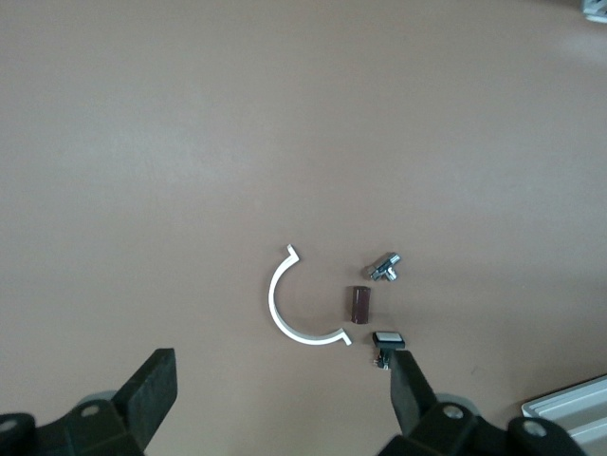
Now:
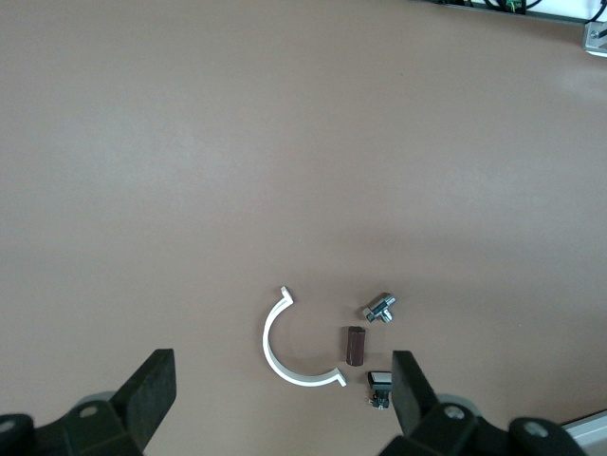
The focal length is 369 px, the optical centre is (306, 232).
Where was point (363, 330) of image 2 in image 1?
[368, 289]
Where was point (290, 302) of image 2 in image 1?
[296, 259]
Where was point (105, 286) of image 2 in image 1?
[115, 243]
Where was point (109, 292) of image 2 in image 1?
[118, 249]
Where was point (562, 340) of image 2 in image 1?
[565, 302]
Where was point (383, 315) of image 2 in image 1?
[388, 274]
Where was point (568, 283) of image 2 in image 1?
[569, 245]
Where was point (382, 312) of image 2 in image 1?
[387, 270]
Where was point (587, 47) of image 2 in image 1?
[585, 12]
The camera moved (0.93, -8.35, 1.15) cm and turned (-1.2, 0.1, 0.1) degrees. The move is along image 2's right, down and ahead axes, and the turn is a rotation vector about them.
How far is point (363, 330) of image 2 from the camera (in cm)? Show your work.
In image 1: (368, 289)
Lens distortion: small
With the camera's turn undone = (368, 289) rotated by (1.2, -0.1, -0.1) degrees = (367, 281)
Shift in y = 281 − 330 = -49 px
Pixels from centre = 281 − 232 = 49 px
Depth = (focal length × move down − pixels from centre × move ahead) / shift = (369 × (-8.35) − 49 × 1.15) / (-49) = (-3081.15 − 56.35) / (-49) = -3137.5 / (-49) = 64.0 cm
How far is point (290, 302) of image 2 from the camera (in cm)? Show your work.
In image 1: (296, 259)
Lens distortion: small
With the camera's turn undone = (296, 259) rotated by (1.2, -0.1, -0.1) degrees = (295, 251)
Shift in y = 251 − 302 = -51 px
Pixels from centre = 251 − 232 = 19 px
Depth = (focal length × move down − pixels from centre × move ahead) / shift = (369 × (-8.35) − 19 × 1.15) / (-51) = (-3081.15 − 21.85) / (-51) = -3103 / (-51) = 60.8 cm
